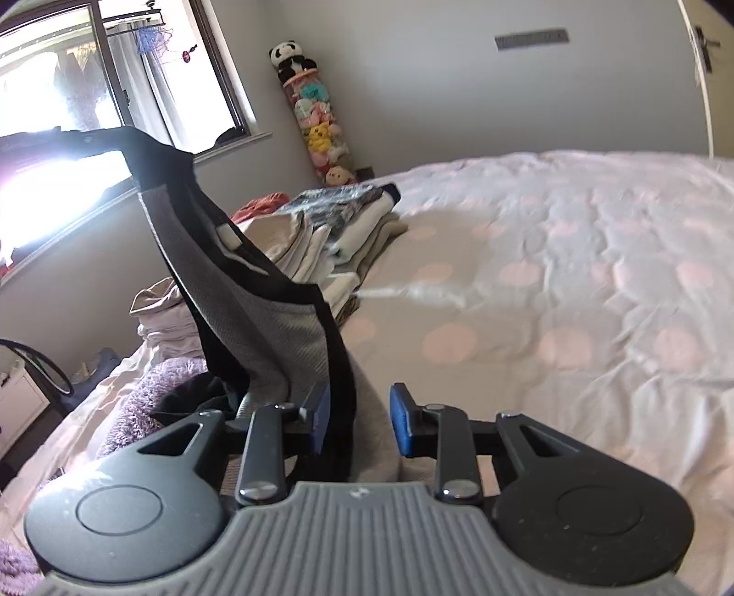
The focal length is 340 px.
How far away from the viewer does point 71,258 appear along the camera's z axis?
1087 mm

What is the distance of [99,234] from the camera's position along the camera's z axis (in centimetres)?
119.3

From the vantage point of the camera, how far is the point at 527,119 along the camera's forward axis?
5.215ft

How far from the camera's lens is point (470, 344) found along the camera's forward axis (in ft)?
1.38

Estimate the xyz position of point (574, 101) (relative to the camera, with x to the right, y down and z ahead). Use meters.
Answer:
(1.184, -1.148, 1.374)

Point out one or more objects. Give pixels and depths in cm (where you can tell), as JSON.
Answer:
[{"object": "bed", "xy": [574, 284], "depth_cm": 43.6}, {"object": "purple blanket", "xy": [152, 385]}, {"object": "grey garment", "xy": [271, 321]}]

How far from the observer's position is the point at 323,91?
2003 mm

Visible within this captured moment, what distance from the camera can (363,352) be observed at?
18.94 inches

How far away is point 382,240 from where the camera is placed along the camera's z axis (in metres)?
0.73

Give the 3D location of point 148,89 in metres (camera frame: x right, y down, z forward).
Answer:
(-1.889, -1.952, 2.161)

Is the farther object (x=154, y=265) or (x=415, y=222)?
(x=154, y=265)

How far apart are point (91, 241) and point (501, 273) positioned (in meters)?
1.58

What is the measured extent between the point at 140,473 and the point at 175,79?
11.715 feet

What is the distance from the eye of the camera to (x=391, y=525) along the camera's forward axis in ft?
0.15

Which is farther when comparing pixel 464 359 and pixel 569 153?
pixel 569 153

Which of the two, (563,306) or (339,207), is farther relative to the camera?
(339,207)

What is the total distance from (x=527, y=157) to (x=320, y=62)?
1.70 metres

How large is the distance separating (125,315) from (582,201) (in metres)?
1.75
